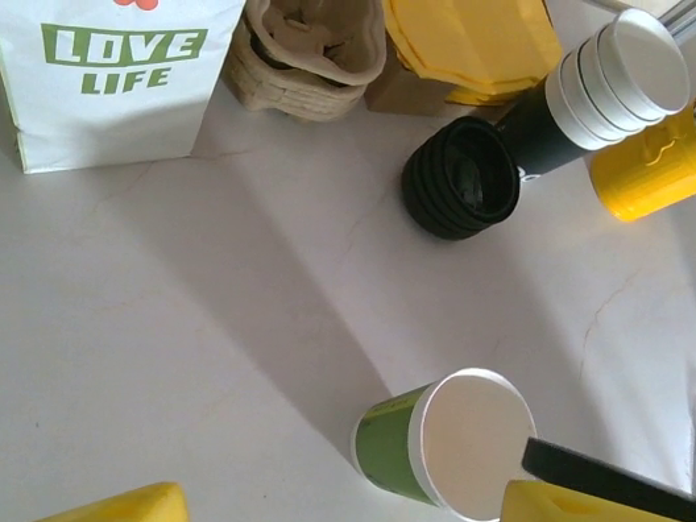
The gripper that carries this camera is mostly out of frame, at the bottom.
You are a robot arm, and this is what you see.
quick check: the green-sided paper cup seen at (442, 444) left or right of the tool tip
Right.
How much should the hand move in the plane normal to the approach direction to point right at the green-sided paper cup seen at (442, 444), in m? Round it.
0.06 m to the right, 0.13 m down.
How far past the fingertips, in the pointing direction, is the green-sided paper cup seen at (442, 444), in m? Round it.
Approximately 0.18 m.
